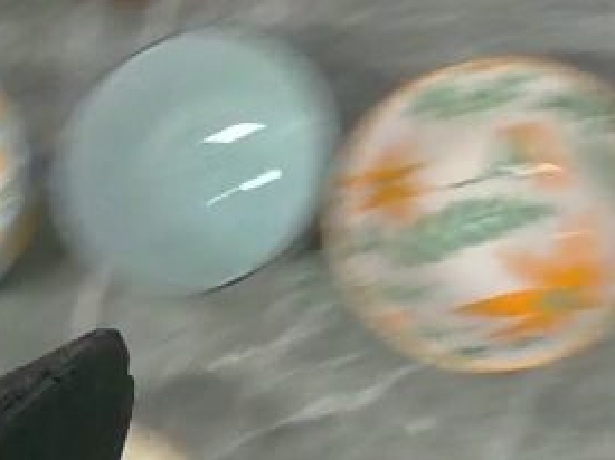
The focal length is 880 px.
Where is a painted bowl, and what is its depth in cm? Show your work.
Pixel: (493, 226)
Opposite edges: (427, 77), (565, 353)
Apparent size = √((565 − 427)² + (353 − 77)²) = 309 px
Physical size ≈ 12.1 cm
Depth = focal length × physical size ÷ apparent size = 880 × 12.1 ÷ 309 = 34.5 cm
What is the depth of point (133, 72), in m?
0.37
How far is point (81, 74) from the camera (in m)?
0.44
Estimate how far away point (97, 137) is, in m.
0.37
